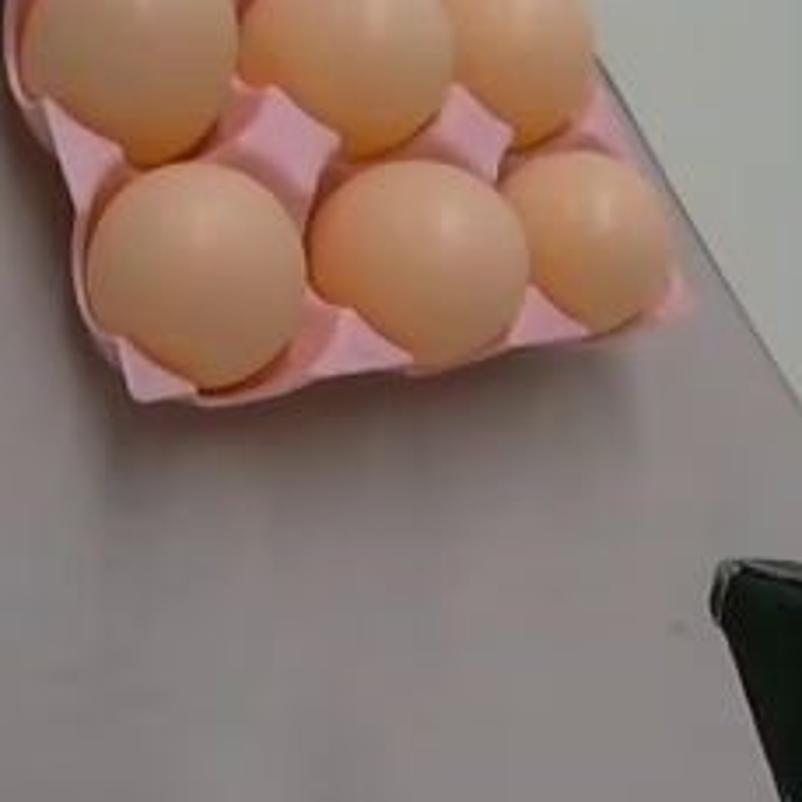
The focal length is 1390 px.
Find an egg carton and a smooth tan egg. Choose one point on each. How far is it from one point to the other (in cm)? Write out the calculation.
Egg carton: pixel (260, 134), depth ≈ 25.9 cm
Smooth tan egg: pixel (415, 246), depth ≈ 25.5 cm
Offset across the image ≈ 3.6 cm
Depth offset = 25.9 - 25.5 = 0.4 cm
Distance = √(offset across the image² + depth offset²) = √(3.6² + 0.4²) = 3.6 cm
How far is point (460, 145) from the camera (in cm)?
28.0
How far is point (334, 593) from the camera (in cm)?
25.3
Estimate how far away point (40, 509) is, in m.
0.239
